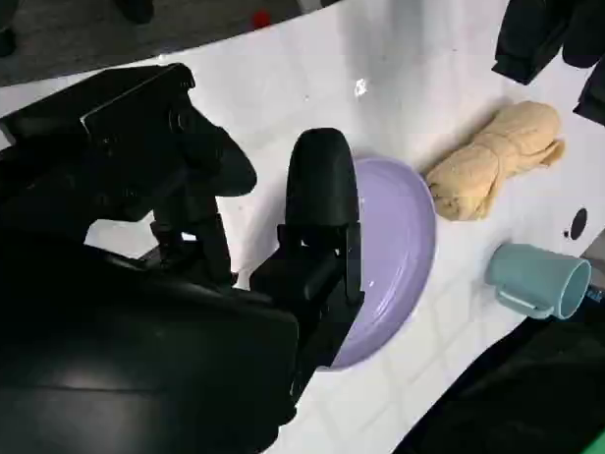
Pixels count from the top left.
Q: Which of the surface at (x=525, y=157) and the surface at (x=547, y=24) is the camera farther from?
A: The surface at (x=525, y=157)
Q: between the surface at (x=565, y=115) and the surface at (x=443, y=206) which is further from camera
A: The surface at (x=565, y=115)
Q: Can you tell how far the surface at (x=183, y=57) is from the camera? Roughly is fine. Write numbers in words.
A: Twenty-three centimetres
